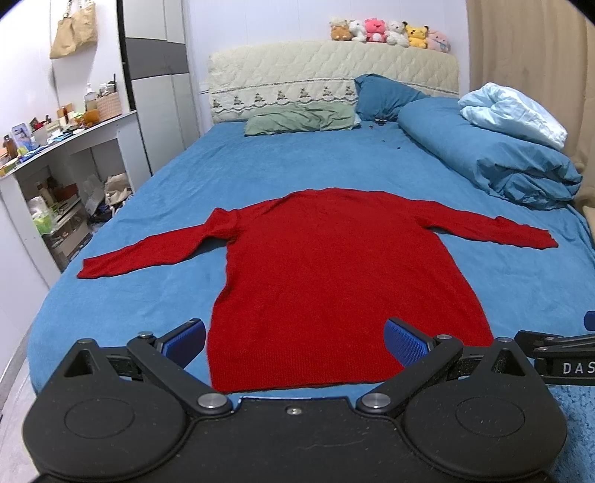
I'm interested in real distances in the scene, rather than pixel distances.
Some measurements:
Question: How far is point (109, 61) located from point (253, 70)?
Answer: 937 millimetres.

Question: Does point (176, 104) lie beyond 2000 millimetres of the camera? Reply YES or NO.
Answer: NO.

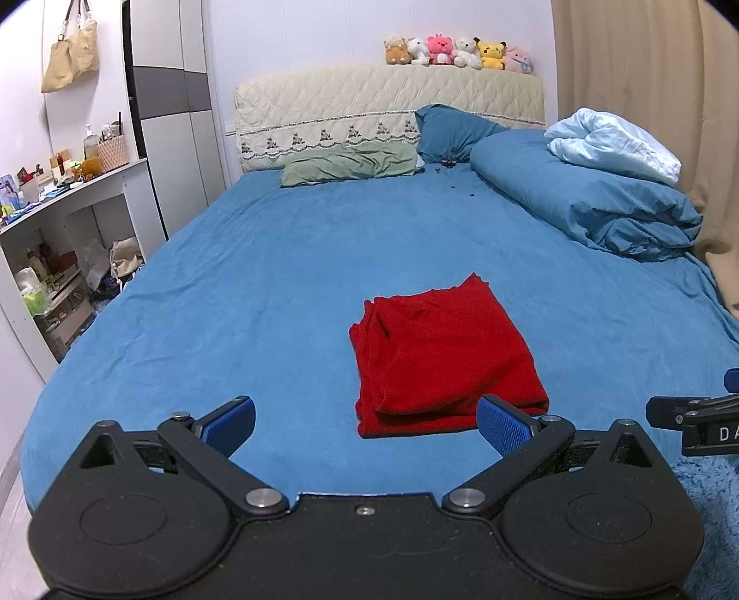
Question: How far is point (644, 247) located from point (576, 359)?
Answer: 488 millimetres.

Question: Does point (573, 190) lie beyond 1000 millimetres of the camera? Reply YES or NO.
Answer: NO.

